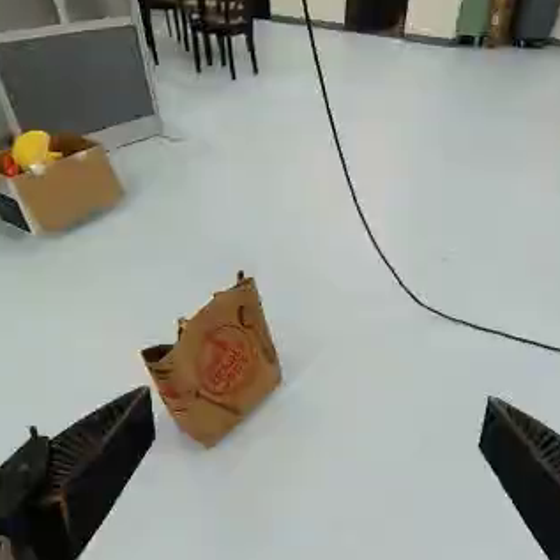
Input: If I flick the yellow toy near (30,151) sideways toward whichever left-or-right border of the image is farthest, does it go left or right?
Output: right
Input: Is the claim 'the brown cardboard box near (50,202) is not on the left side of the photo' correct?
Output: no
